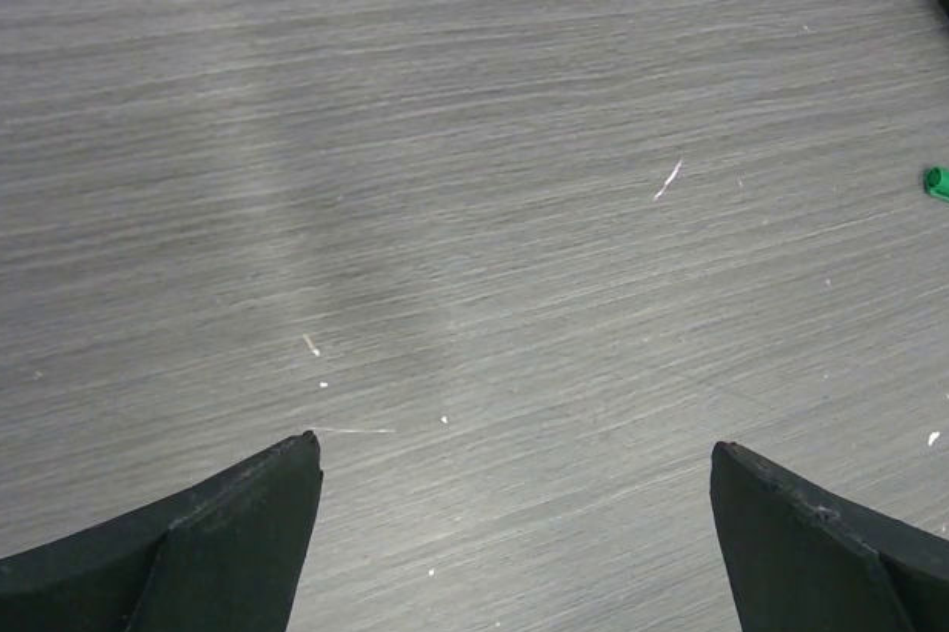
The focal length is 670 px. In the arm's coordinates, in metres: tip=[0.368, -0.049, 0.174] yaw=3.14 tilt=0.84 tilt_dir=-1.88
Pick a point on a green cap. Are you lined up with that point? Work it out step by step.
Green cap: at (948, 185)
Spot straight below the gripper: (404, 386)
Offset right in the picture: about 0.307 m
Offset up in the picture: about 0.106 m
Picture right, in the arm's axes = (cos(yaw), sin(yaw)) = (cos(3.14), sin(3.14)) = (-1.000, 0.002)
Picture up, in the arm's axes = (-sin(yaw), cos(yaw)) = (-0.002, -1.000)
Move = offset right * picture right + offset up * picture up = 0.307 * (-1.000, 0.002) + 0.106 * (-0.002, -1.000) = (-0.307, -0.105) m
Target = tip + move = (0.368, -0.049) + (-0.307, -0.105) = (0.061, -0.154) m
Distance to move = sqrt((-0.307)^2 + (-0.105)^2) = 0.324 m
Lined up (within 0.02 m)? 0.324 >= 0.02, so no
